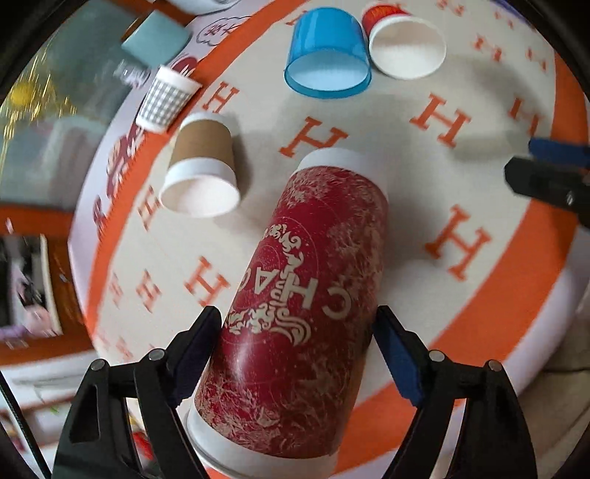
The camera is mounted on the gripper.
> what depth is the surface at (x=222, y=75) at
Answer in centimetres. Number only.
23.4
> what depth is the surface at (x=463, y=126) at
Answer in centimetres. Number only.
13.7
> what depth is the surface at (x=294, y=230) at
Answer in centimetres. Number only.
9.4
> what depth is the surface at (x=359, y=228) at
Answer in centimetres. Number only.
9.6
